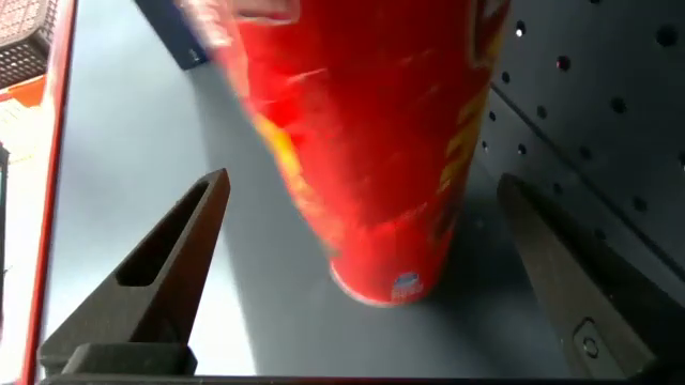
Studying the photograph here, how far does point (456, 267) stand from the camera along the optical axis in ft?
0.658

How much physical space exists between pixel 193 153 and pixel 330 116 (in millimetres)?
244

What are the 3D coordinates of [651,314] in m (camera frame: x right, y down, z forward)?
(0.061, 0.025, 0.069)

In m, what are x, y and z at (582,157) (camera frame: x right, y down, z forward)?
(0.105, -0.014, 0.151)

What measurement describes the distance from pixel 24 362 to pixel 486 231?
11.45 inches

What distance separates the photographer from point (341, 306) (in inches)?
7.91

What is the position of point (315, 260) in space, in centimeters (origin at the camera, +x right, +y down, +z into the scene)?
(-1.6, 4.3, 21.8)

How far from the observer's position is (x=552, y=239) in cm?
9.0

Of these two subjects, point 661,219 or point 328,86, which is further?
point 661,219

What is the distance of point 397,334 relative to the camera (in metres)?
0.188

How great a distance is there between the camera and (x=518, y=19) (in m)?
0.145

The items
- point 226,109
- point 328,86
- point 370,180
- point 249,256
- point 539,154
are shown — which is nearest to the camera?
point 328,86

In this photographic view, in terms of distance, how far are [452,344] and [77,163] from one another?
1.084ft

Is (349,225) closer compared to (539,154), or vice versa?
(349,225)

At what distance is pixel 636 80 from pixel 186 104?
0.320m

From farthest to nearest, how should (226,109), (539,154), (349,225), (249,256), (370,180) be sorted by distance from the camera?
1. (226,109)
2. (249,256)
3. (539,154)
4. (349,225)
5. (370,180)

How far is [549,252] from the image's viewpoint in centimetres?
9.1

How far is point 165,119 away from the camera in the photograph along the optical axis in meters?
0.317

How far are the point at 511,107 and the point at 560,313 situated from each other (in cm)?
11.6

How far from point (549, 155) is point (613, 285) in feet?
0.346

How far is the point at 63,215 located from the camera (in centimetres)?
27.6

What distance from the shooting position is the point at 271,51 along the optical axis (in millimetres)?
64

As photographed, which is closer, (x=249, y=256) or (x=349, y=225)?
(x=349, y=225)
